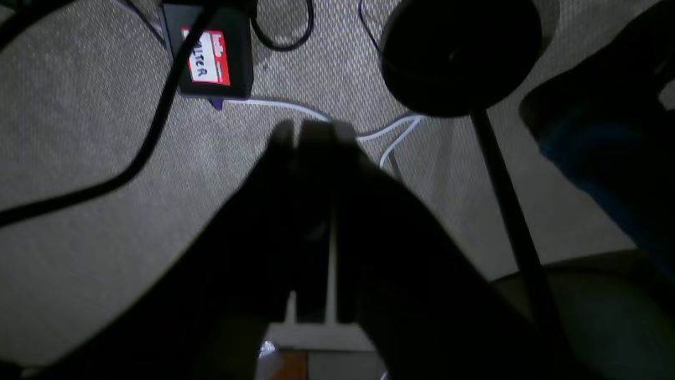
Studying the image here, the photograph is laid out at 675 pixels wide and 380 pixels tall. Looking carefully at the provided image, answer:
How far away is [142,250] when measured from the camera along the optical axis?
1033 mm

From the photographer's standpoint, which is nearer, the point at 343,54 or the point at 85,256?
the point at 343,54

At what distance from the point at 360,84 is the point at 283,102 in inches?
4.93

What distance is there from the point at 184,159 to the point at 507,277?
0.833 m

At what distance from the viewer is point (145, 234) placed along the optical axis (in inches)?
39.03

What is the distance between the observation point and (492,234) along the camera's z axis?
103.1 centimetres

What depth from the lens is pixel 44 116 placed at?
74.8 cm

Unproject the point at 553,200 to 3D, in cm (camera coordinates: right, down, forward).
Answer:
(43.7, 2.1, 94.8)

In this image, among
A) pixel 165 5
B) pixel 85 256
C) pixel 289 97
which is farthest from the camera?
pixel 85 256

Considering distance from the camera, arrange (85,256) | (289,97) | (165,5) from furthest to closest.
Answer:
1. (85,256)
2. (289,97)
3. (165,5)

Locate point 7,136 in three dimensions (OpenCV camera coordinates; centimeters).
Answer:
(-57.2, -9.3, 77.5)

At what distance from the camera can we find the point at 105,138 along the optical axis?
0.790 m

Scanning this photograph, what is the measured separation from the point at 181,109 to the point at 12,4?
25.8cm

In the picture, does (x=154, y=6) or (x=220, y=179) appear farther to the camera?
(x=220, y=179)

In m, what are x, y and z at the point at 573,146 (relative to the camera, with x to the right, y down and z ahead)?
(0.318, -0.059, 0.635)

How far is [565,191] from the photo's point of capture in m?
0.931

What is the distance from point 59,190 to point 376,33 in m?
0.677

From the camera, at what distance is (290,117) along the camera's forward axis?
75.9 cm

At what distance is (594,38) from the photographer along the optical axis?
0.672 m

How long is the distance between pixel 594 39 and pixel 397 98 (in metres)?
0.290

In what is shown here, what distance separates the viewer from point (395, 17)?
2.015 feet

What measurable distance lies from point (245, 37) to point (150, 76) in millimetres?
231

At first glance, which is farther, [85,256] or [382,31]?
[85,256]
